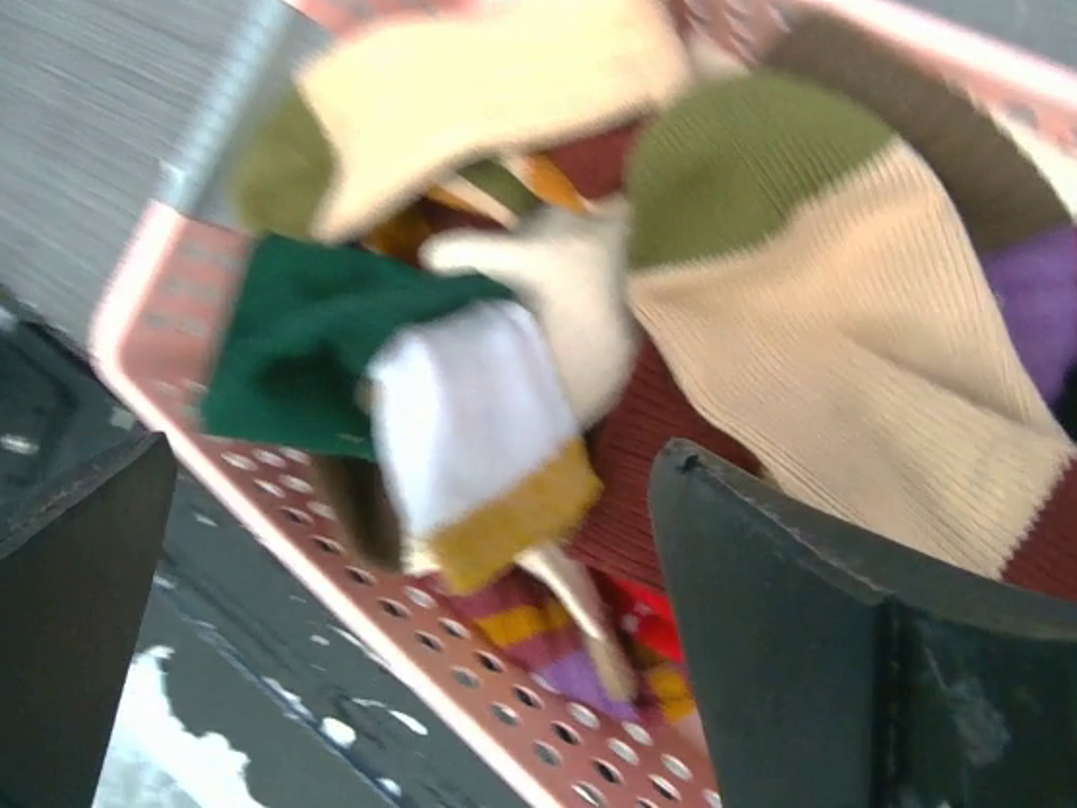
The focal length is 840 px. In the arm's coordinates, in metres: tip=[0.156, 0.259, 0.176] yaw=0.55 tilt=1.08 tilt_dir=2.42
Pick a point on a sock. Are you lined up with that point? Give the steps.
Sock: pixel (489, 479)
Going straight down, the gripper lands at: (530, 456)
Offset right in the image ≈ -0.008 m
Offset up in the image ≈ -0.005 m
Image right, in the arm's axes = (cos(yaw), sin(yaw)) = (cos(0.55), sin(0.55)) = (0.853, 0.523)
Image up, in the arm's axes = (-sin(yaw), cos(yaw)) = (-0.523, 0.853)
Move = offset right × image right + offset up × image up = -0.008 × (0.853, 0.523) + (-0.005) × (-0.523, 0.853) = (-0.004, -0.008) m
New position = tip + move = (0.156, 0.259) + (-0.004, -0.008) = (0.152, 0.251) m
Length of the move = √((-0.004)² + (-0.008)²) = 0.009 m
Lined up (within 0.02 m)? 0.009 < 0.02, so yes
